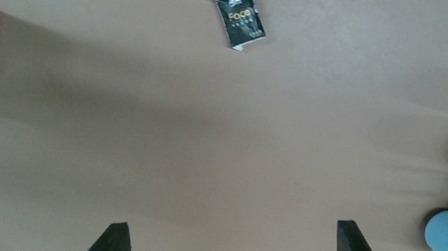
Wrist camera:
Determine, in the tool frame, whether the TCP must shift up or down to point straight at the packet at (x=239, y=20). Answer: up
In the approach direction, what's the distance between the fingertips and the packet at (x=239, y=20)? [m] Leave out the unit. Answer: 0.364
